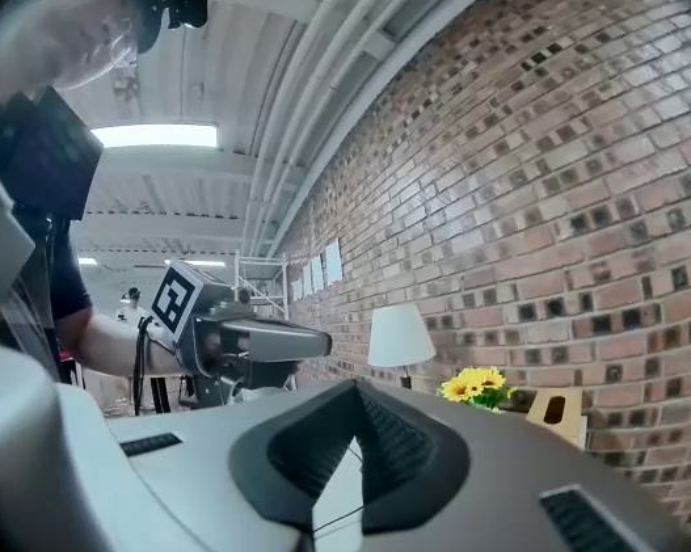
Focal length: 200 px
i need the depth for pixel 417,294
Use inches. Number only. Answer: 28.8
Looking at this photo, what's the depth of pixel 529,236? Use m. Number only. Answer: 0.393
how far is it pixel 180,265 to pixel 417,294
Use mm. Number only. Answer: 723
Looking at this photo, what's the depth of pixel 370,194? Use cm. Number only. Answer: 100.8
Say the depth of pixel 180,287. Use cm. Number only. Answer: 16.0
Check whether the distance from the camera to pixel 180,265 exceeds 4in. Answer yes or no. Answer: Yes
